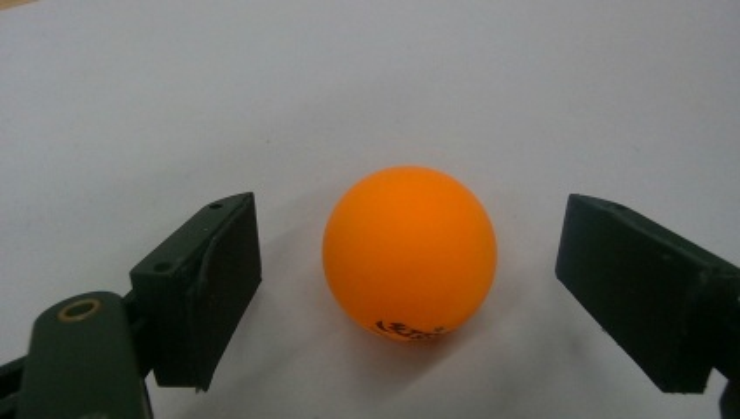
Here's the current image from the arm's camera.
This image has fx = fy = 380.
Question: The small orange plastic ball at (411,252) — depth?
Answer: Somewhere near 76 millimeters.

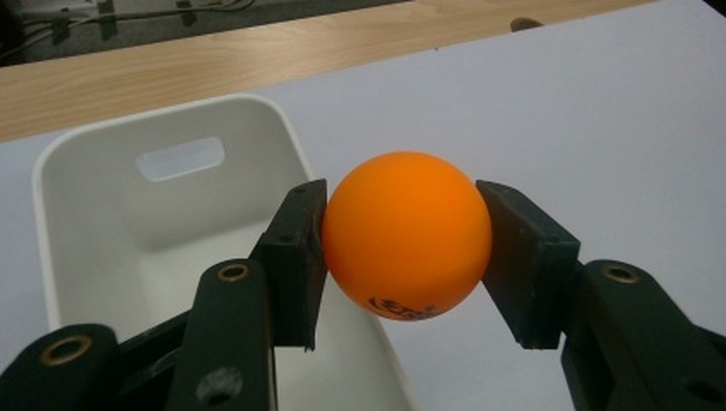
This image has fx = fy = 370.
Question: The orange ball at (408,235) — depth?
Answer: Somewhere near 73 millimeters.

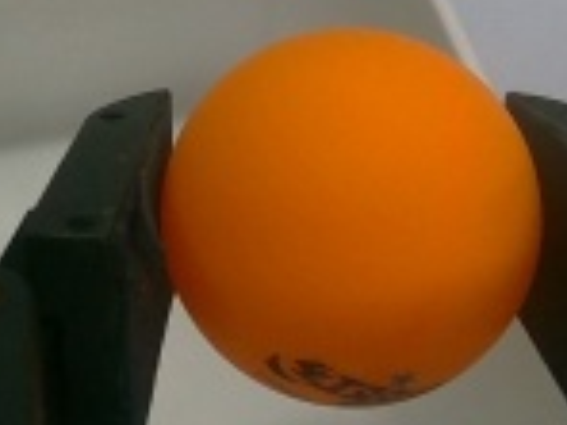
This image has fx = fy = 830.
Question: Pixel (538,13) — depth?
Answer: Somewhere near 279 millimeters.

